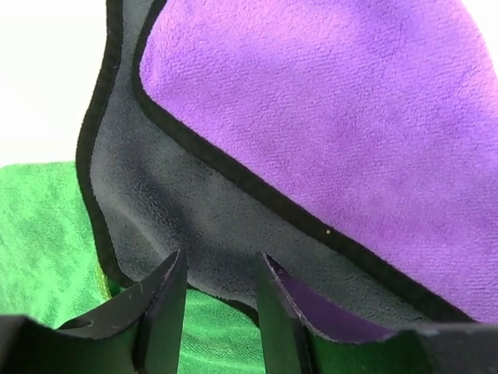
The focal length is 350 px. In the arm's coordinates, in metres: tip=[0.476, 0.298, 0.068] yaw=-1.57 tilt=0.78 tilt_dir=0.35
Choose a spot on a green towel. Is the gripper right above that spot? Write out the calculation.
Green towel: at (35, 268)
Where the gripper would land: (240, 242)
Gap right in the image ≈ -0.166 m
Gap up in the image ≈ -0.036 m
Image right, in the arm's axes = (cos(yaw), sin(yaw)) = (cos(-1.57), sin(-1.57)) = (0.001, -1.000)
Image up, in the arm's axes = (-sin(yaw), cos(yaw)) = (1.000, 0.001)
Move = gap right × image right + gap up × image up = -0.166 × (0.001, -1.000) + (-0.036) × (1.000, 0.001) = (-0.036, 0.166) m
Goal = tip + move = (0.476, 0.298) + (-0.036, 0.166) = (0.440, 0.464) m
Length of the move = √((-0.036)² + 0.166²) = 0.170 m
Lined up (within 0.02 m)? 0.170 ≥ 0.02, so no
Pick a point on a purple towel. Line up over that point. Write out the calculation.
Purple towel: at (358, 105)
Where the gripper would land: (240, 242)
Gap right in the image ≈ 0.053 m
Gap up in the image ≈ 0.065 m
Image right, in the arm's axes = (cos(yaw), sin(yaw)) = (cos(-1.57), sin(-1.57)) = (0.001, -1.000)
Image up, in the arm's axes = (-sin(yaw), cos(yaw)) = (1.000, 0.001)
Move = gap right × image right + gap up × image up = 0.053 × (0.001, -1.000) + 0.065 × (1.000, 0.001) = (0.065, -0.053) m
Goal = tip + move = (0.476, 0.298) + (0.065, -0.053) = (0.541, 0.245) m
Length of the move = √(0.065² + (-0.053)²) = 0.084 m
Already lined up (within 0.02 m)? 0.084 ≥ 0.02, so no
